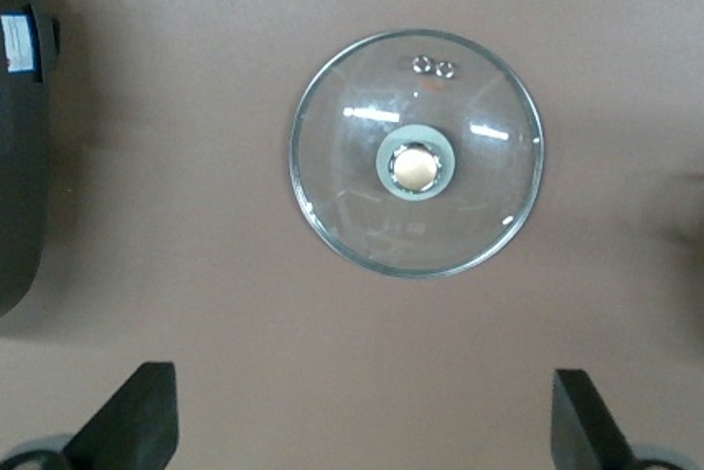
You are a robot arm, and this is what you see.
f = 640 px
Check whether the lid at (x=417, y=137) measures more than 40cm from side to side.
No.
